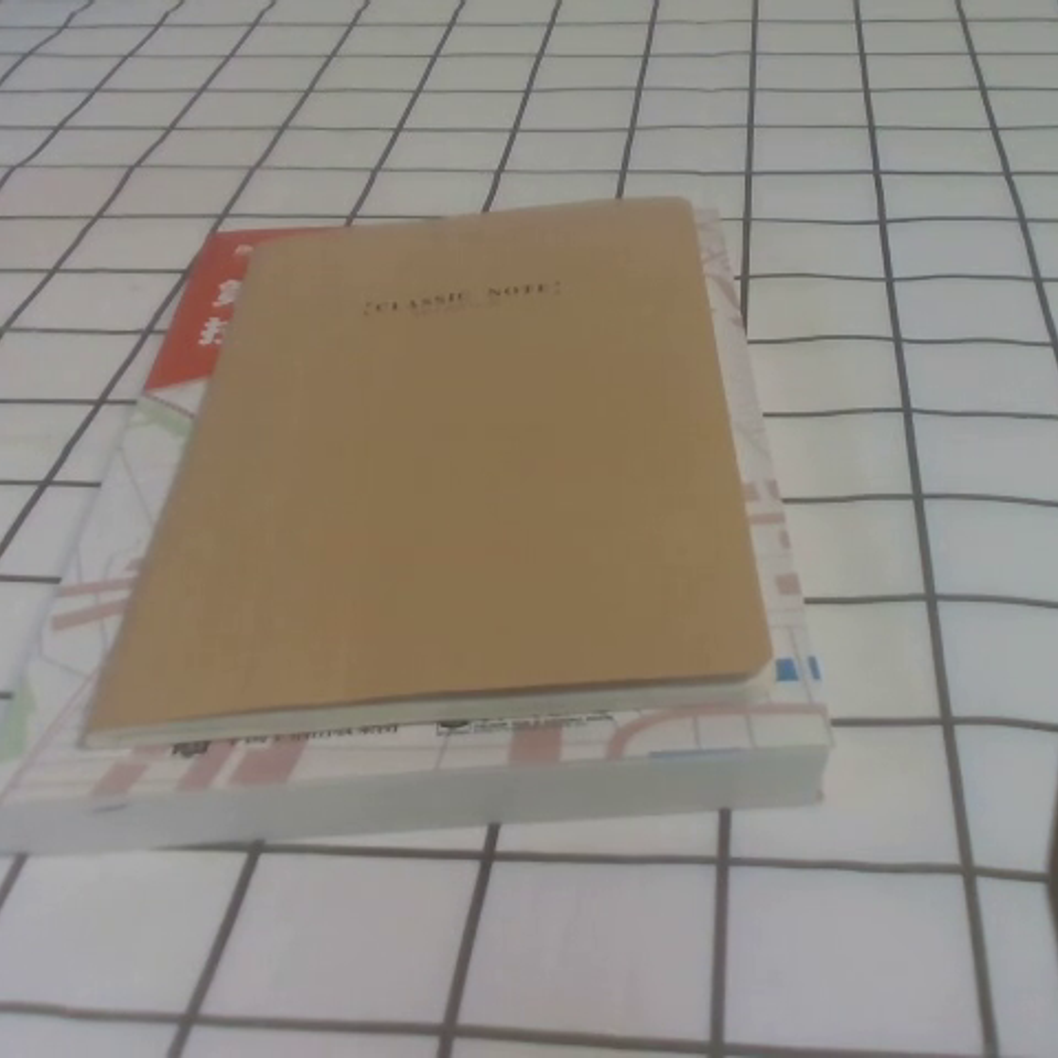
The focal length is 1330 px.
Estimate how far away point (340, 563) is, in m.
0.31
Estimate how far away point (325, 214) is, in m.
0.50
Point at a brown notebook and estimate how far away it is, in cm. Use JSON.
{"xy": [457, 501], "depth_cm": 32.3}
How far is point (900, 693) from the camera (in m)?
0.30
